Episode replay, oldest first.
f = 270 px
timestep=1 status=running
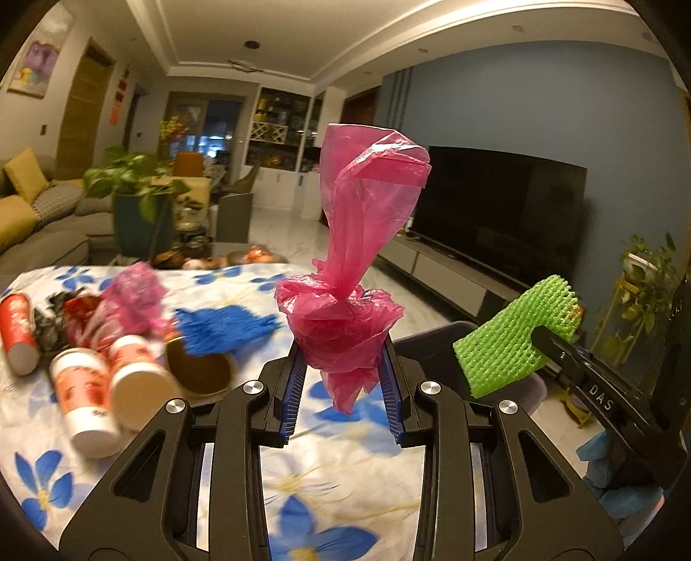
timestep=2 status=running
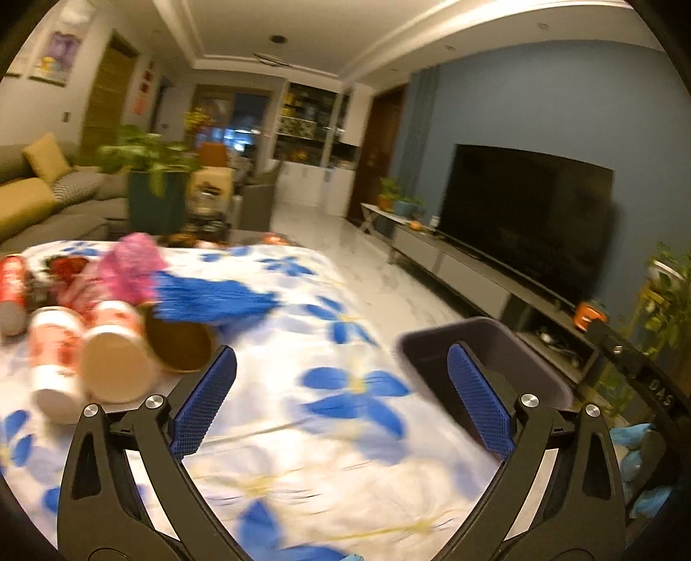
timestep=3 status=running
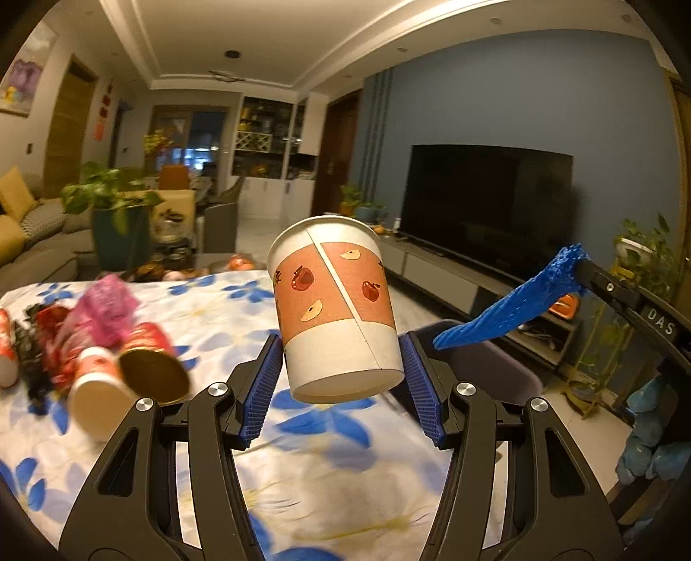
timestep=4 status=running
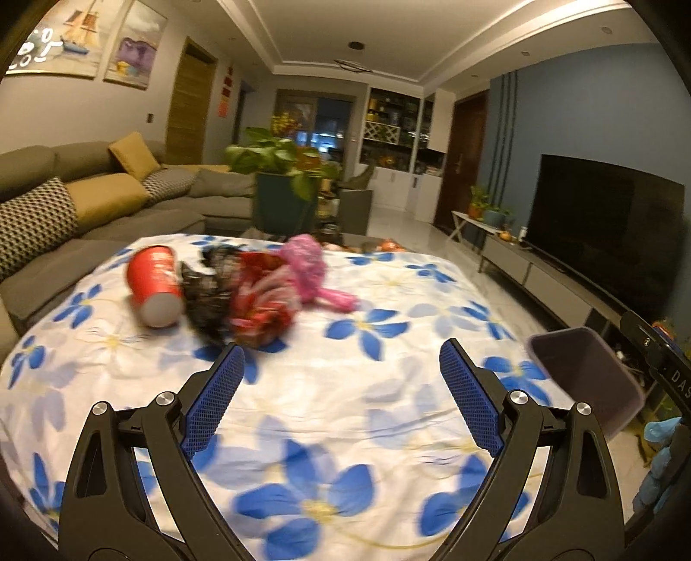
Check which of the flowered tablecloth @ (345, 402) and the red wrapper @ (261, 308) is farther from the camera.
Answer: the red wrapper
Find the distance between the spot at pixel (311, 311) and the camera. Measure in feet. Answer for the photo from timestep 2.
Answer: roughly 1 foot
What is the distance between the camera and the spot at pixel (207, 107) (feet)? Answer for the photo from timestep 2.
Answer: roughly 12 feet
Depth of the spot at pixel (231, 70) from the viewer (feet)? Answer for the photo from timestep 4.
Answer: roughly 9 feet
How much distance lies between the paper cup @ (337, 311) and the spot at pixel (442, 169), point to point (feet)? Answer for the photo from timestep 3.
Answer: roughly 7 feet
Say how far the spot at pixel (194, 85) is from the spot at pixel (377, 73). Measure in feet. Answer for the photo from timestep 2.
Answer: roughly 11 feet
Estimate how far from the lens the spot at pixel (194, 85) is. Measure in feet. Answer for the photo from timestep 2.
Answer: roughly 11 feet
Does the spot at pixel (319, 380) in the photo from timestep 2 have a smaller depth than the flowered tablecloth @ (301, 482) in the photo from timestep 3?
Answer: no
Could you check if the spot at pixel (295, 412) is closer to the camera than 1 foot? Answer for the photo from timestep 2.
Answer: yes
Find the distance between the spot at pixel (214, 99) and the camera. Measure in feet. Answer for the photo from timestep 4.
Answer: roughly 9 feet
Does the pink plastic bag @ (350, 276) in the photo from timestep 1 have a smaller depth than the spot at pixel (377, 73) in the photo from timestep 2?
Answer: yes
